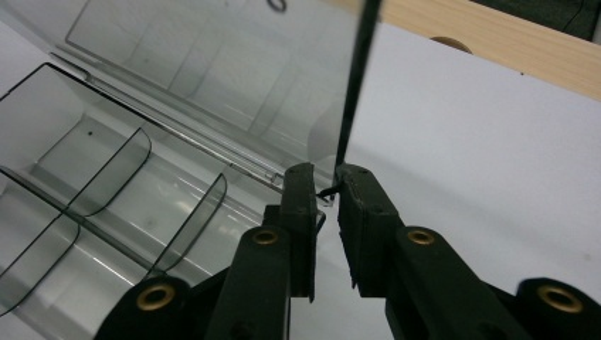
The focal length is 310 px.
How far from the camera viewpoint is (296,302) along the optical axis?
166mm

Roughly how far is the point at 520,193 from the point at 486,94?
0.256 feet

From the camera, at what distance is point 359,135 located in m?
0.210

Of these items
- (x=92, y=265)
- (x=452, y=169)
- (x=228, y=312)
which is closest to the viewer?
(x=228, y=312)

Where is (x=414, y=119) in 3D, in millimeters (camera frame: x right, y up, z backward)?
(81, 35, -216)

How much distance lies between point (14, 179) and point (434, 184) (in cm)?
25.0

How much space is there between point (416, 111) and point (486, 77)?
6.8cm

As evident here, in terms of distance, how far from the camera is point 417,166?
0.201m

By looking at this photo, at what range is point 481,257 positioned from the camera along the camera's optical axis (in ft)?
0.582

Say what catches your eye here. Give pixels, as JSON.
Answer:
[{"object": "lid", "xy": [355, 85]}]

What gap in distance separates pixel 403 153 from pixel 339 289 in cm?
9.7

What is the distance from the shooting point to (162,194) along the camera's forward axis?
0.620 feet

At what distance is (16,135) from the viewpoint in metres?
0.178

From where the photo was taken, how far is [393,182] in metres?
0.196

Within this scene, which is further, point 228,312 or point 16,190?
point 16,190

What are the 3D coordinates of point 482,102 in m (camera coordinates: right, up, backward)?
(0.133, 0.049, -0.223)

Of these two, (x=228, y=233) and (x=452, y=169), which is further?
(x=452, y=169)

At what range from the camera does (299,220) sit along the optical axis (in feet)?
0.246
